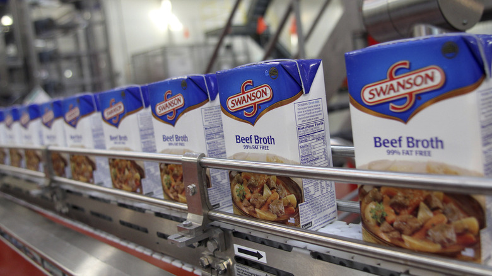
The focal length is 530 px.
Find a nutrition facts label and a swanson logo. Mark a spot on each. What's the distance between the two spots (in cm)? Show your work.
Nutrition facts label: pixel (314, 157), depth ≈ 51.9 cm
Swanson logo: pixel (403, 86), depth ≈ 43.0 cm
Offset across the image ≈ 8.7 cm
Depth offset = 51.9 - 43.0 = 8.9 cm
Straight-line distance = √(offset across the image² + depth offset²) = √(8.7² + 8.9²) = 12.4 cm
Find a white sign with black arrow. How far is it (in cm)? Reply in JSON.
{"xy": [250, 253], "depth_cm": 55.3}
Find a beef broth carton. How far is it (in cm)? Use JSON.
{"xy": [278, 137], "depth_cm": 50.7}
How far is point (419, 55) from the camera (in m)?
0.42
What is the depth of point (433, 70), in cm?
41.7
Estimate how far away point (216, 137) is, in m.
0.61
